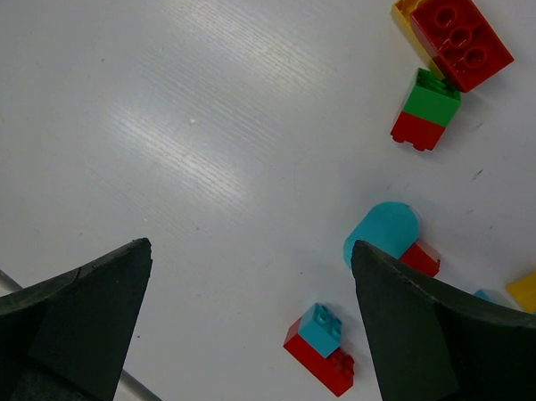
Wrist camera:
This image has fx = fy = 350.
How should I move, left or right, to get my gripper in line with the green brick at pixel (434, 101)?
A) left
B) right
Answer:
B)
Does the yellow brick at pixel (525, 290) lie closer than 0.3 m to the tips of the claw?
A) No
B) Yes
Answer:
B)
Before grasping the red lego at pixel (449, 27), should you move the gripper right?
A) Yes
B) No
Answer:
A)
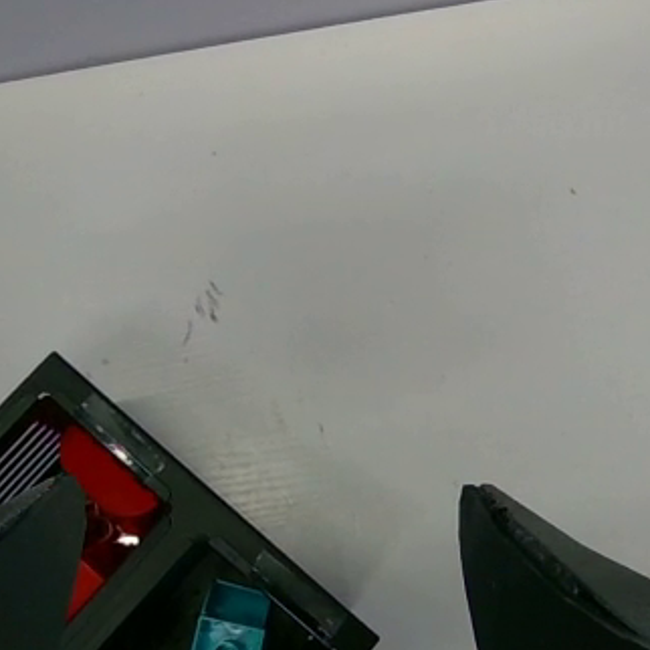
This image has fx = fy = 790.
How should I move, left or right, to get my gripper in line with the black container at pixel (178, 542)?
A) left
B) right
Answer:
A)
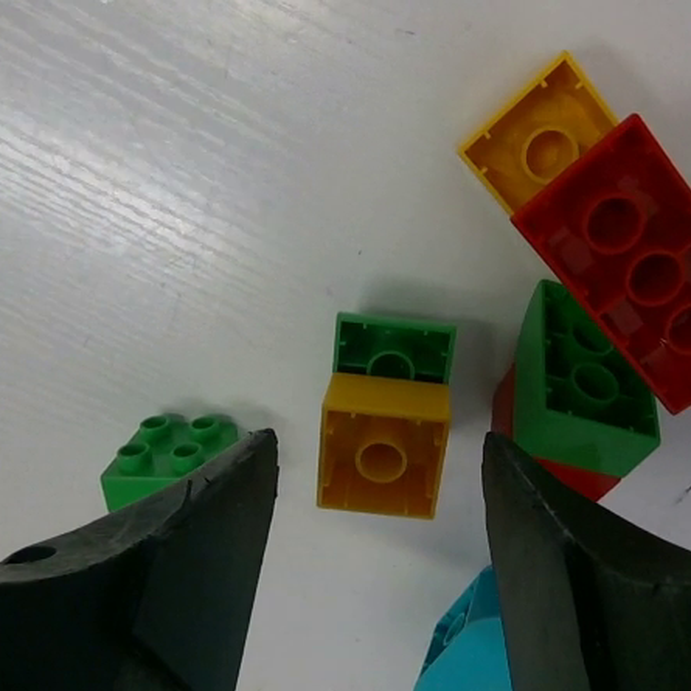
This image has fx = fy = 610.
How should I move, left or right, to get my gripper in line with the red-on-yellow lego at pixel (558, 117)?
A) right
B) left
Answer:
A)
